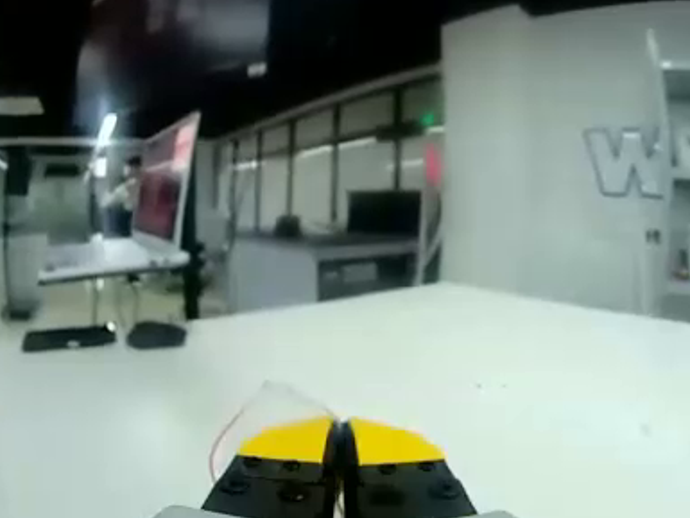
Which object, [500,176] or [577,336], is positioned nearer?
[577,336]

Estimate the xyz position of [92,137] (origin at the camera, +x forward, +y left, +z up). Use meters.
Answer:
(4.092, 3.389, 1.622)

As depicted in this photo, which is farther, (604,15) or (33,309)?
(33,309)

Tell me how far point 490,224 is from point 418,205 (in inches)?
23.77

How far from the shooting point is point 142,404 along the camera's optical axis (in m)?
0.36

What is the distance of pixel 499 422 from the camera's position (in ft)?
1.21

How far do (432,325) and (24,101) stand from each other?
212.22 inches

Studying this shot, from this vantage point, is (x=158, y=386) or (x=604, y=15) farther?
(x=604, y=15)

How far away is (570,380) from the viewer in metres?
0.46

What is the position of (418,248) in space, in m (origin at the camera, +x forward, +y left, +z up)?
(2.876, -0.564, 0.080)

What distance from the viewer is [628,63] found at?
6.038ft

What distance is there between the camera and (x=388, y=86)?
3876 millimetres

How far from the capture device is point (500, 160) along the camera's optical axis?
2541mm

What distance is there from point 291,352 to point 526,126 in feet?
8.26

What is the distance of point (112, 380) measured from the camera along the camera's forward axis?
0.40m

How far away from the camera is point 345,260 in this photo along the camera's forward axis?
242.8 cm

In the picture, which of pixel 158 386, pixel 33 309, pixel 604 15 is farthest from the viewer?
pixel 33 309

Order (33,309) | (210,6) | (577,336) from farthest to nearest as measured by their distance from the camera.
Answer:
(33,309)
(577,336)
(210,6)

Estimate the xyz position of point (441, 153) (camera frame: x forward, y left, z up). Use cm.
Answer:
(287.4, -77.5, 83.4)

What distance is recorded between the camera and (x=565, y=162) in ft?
7.57

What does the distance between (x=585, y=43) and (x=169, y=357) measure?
10.061ft

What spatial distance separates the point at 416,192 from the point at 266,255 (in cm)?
128.6

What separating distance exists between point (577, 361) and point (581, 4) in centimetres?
287.5
